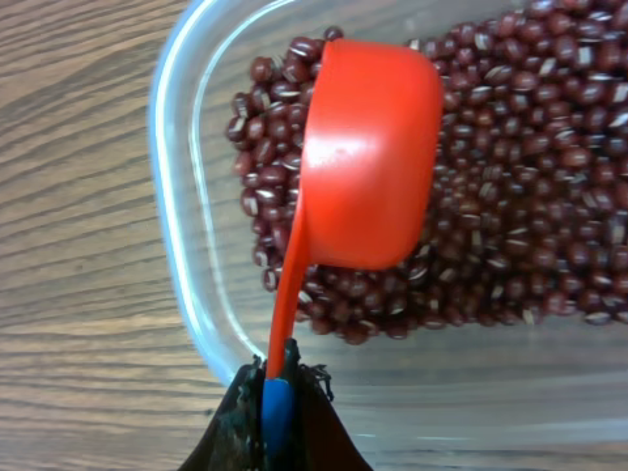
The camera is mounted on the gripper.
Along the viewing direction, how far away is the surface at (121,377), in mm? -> 193 mm
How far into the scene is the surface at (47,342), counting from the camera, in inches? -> 7.8 in
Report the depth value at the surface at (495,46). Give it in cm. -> 12.8 cm
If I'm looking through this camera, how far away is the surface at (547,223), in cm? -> 12.7 cm
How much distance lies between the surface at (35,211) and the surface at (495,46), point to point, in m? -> 0.204 m
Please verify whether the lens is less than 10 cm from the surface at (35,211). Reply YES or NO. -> NO
